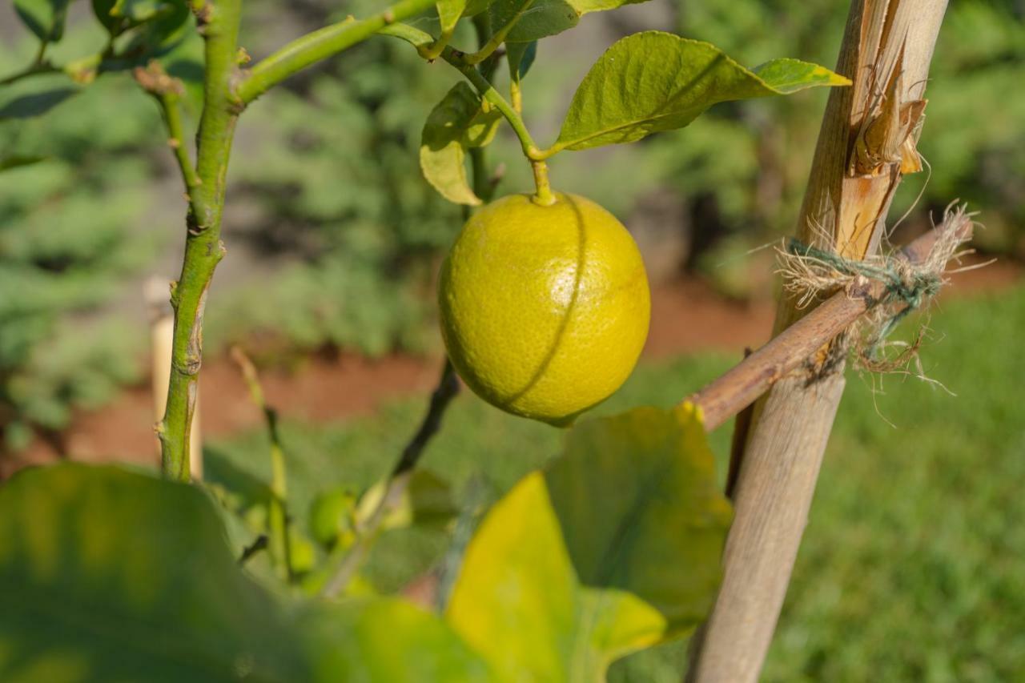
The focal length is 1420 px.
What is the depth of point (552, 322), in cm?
46.2
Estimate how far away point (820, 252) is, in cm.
51.1
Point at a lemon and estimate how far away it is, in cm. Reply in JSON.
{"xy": [544, 306], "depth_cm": 45.8}
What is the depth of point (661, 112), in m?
0.425
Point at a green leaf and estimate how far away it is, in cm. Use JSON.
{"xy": [669, 88], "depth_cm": 41.7}
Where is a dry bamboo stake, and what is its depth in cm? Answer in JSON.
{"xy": [805, 335], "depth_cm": 45.6}
